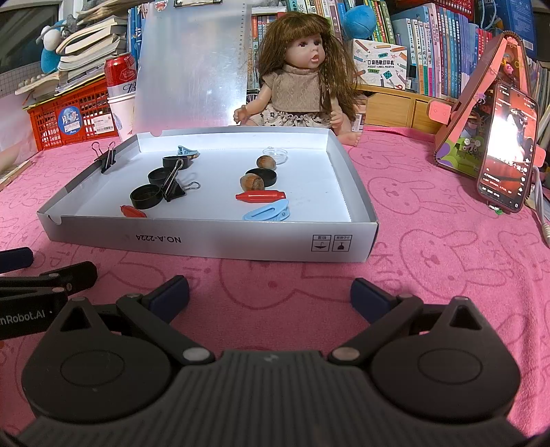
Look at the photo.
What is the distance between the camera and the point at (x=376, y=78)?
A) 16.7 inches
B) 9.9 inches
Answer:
A
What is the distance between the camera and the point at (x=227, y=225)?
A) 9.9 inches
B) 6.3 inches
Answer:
B
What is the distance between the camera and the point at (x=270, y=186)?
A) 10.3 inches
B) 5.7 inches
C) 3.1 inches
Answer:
A
